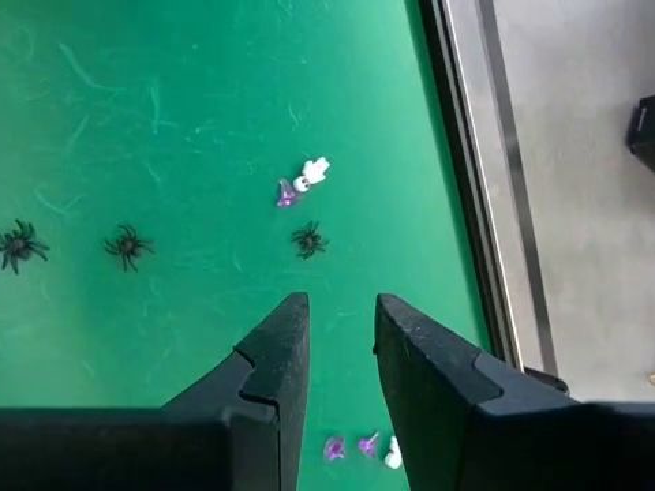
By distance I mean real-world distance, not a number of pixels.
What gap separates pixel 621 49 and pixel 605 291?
108.4 centimetres

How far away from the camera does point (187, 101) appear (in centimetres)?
33.4

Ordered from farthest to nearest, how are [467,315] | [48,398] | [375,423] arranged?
[467,315], [375,423], [48,398]

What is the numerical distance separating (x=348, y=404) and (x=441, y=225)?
19.4 centimetres

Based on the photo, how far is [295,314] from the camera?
0.299ft

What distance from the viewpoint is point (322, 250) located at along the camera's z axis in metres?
0.386

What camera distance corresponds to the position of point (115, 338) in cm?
31.0

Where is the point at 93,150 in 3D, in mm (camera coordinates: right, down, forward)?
(-165, -67, 304)

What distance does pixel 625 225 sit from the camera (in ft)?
6.573

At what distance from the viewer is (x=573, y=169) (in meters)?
1.850

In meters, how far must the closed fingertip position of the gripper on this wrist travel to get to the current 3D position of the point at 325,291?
0.279

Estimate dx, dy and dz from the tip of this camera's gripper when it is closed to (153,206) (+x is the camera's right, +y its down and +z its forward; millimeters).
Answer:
(-135, -46, 213)

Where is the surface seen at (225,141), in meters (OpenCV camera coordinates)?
(-0.081, -0.083, 0.348)

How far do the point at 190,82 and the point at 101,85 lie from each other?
63 millimetres

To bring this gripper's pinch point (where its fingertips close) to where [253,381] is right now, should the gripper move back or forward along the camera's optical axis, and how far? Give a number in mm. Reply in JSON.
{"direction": "back", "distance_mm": 45}

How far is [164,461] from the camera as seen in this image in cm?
3.4

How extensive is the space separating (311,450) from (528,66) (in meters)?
1.802

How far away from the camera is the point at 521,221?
1.704 meters

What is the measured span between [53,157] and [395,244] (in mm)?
287

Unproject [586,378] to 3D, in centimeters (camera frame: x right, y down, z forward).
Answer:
(107.1, 55.2, 187.3)

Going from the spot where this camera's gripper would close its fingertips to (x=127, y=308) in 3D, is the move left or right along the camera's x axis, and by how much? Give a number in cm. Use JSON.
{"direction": "left", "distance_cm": 15.0}

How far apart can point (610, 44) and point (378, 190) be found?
7.033 ft

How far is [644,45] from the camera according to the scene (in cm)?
209.2

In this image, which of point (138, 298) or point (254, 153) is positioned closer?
point (138, 298)

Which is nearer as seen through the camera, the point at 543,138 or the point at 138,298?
the point at 138,298

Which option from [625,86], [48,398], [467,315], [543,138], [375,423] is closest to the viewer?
[48,398]
